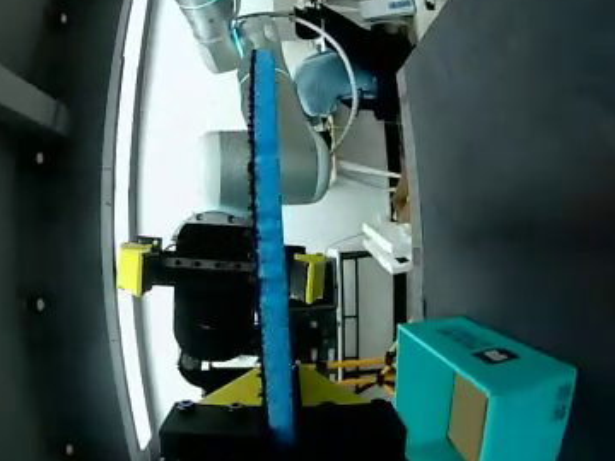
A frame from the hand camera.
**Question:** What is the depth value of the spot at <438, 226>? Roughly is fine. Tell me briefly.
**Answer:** The camera sees the spot at <438, 226> at a depth of 0.80 metres.

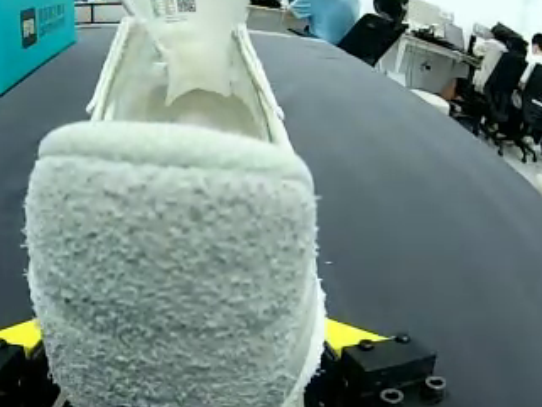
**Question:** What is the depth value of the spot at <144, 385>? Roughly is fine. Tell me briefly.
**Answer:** The camera sees the spot at <144, 385> at a depth of 0.06 metres.

